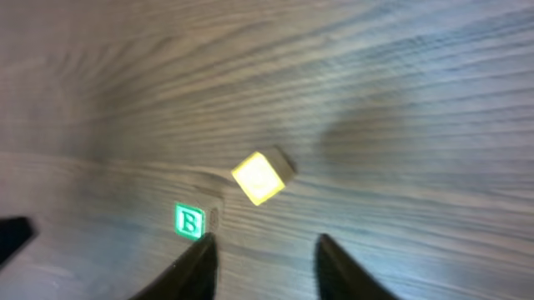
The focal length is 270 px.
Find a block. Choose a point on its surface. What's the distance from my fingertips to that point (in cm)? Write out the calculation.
Where the fingertips would meet: at (264, 248), depth ≈ 9.5 cm
Block: at (264, 173), depth ≈ 19.3 cm
Forward = object depth - fingertip depth = 19.3 - 9.5 = 9.8 cm
Right of the fingertips ≈ 0.0 cm
Down from the fingertips ≈ -1.7 cm
Distance = √(forward² + right² + down²) = √(9.8² + 0.0² + (-1.7)²) = 9.9 cm
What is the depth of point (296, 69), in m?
0.20
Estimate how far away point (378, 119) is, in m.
0.19
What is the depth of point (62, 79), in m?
0.31
